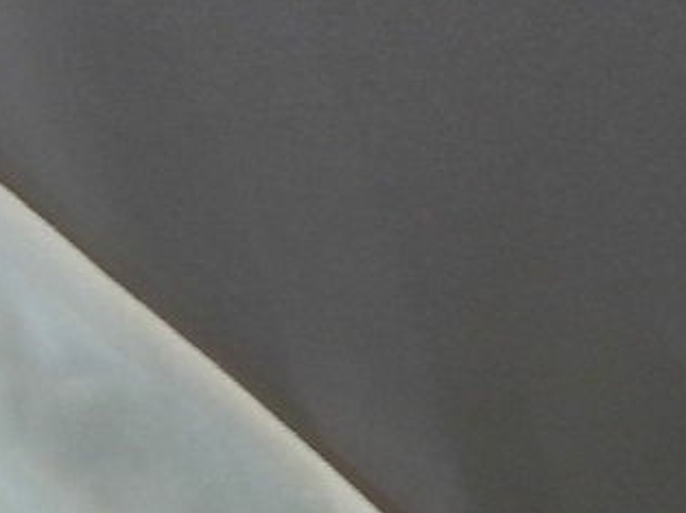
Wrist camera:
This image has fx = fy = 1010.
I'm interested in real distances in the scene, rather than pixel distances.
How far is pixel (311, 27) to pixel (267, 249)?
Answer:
3.6 centimeters
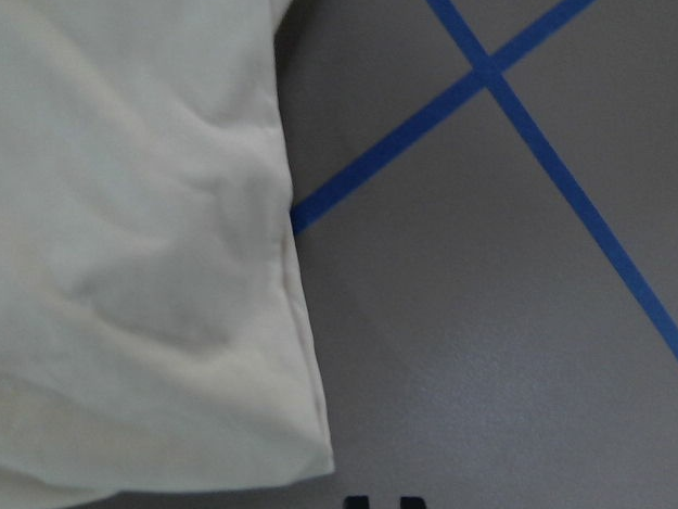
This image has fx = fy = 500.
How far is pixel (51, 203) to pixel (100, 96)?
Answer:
4.5 centimeters
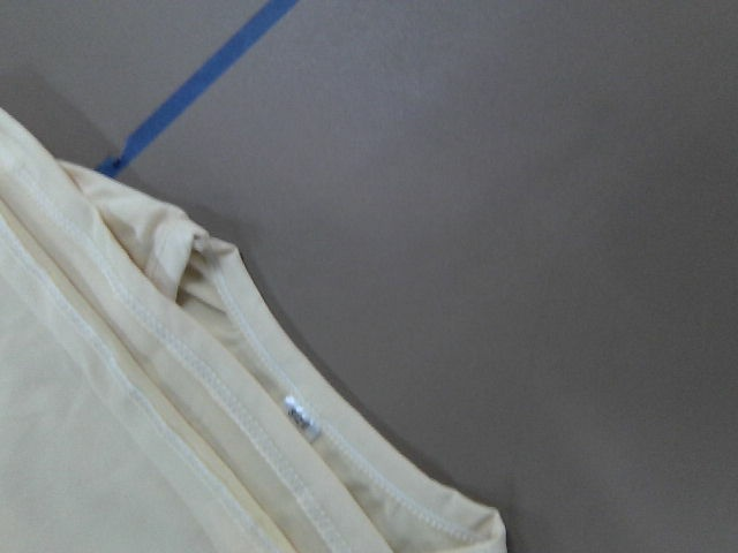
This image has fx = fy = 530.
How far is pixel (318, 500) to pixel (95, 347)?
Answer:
12.1 centimeters
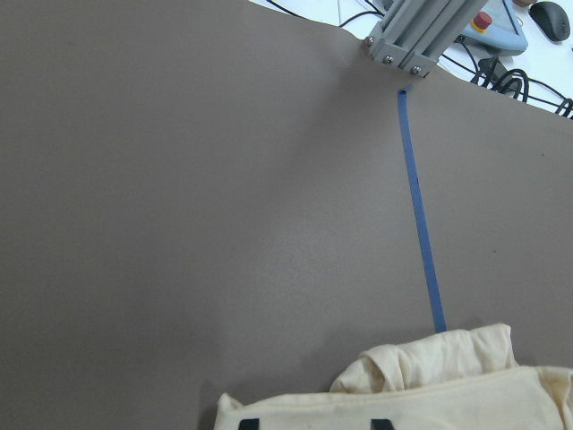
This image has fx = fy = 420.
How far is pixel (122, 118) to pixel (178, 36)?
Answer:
9.8 centimeters
